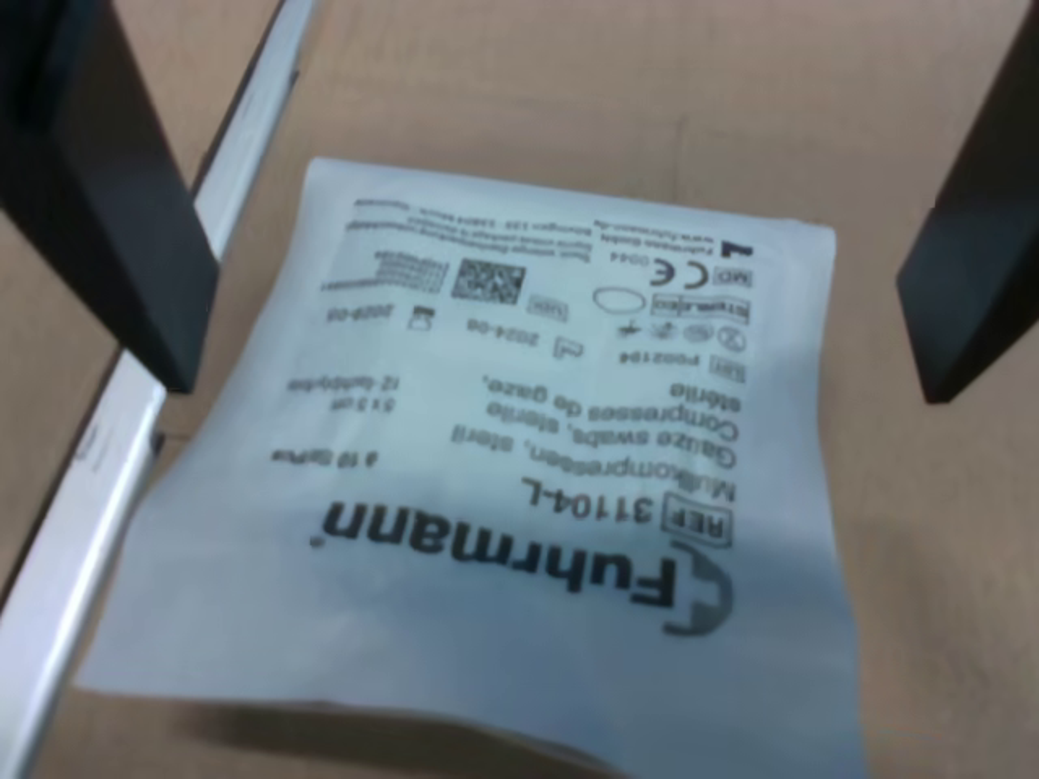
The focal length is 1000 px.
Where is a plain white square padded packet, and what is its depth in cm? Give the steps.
Pixel: (499, 482)
Edge pixels: (201, 429), (830, 514)
Apparent size = sqrt((830 - 201)^2 + (514 - 429)^2) = 635 px
True size: about 6.9 cm
Depth = focal length * true size / apparent size = 1000 * 6.9 / 635 = 10.9 cm
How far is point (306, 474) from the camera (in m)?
0.105
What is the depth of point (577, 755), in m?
0.088
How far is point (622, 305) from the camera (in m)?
0.125
